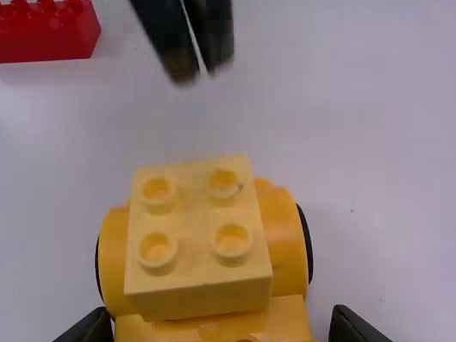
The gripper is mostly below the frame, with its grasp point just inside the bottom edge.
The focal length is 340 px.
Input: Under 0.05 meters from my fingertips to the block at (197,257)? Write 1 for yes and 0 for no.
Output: 1
